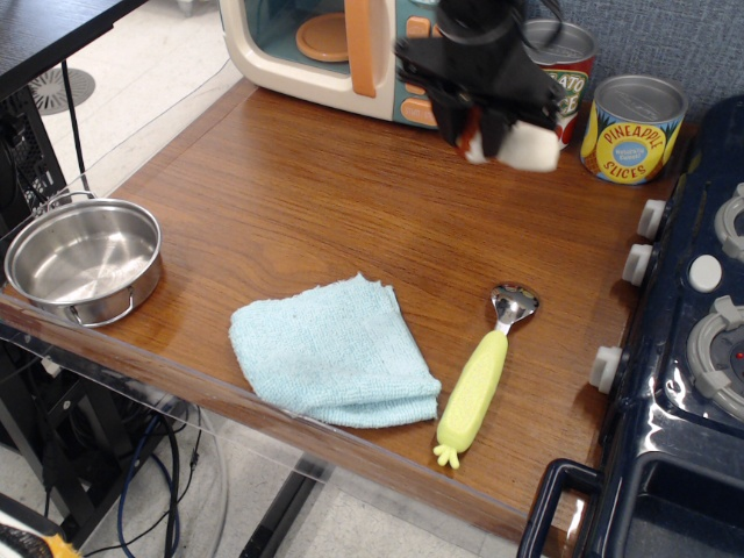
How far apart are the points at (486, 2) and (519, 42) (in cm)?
7.2
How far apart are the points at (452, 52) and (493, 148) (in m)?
0.078
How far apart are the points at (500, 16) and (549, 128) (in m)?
0.079
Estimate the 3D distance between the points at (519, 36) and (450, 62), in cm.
4.8
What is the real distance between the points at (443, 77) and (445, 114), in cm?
3.0
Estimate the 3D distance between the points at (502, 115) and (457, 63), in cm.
4.1
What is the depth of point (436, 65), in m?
0.397
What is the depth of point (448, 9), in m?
0.345
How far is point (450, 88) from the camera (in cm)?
41.2
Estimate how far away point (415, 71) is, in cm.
42.0
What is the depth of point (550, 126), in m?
0.398
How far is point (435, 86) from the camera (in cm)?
41.0
